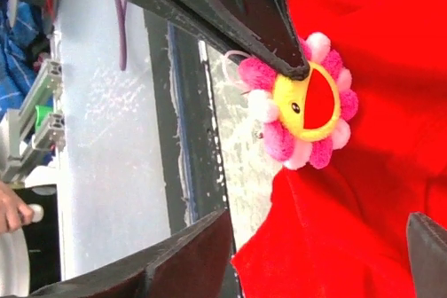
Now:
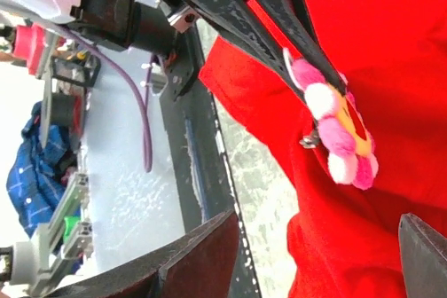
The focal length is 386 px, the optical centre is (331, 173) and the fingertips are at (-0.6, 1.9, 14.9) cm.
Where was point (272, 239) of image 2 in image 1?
[246, 159]
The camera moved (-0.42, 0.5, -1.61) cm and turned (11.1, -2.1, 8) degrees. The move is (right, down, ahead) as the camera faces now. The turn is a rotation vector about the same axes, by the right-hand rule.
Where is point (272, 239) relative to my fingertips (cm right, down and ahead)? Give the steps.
Same point in image 1: (246, 159)
Lens distortion: small
Corrected for the turn = (246, 159) rotated by (-11.1, 2.1, -8) degrees = (264, 245)
Shift in x = 264 - 272 = -8 px, too small to triangulate
Estimated depth ≈ 38.3 cm
Right of the camera = (x - centre x) * depth / focal length = (272 - 331) * 38.3 / 386 = -5.9 cm
Down from the camera = (y - centre y) * depth / focal length = (239 - 173) * 38.3 / 386 = 6.5 cm
From the fingertips = (right, down, depth) - fingertips = (-5.9, 6.5, 38.3) - (-0.6, 1.9, 14.9) = (-5.3, 4.6, 23.4) cm
Would the fingertips close on that exact spot? no
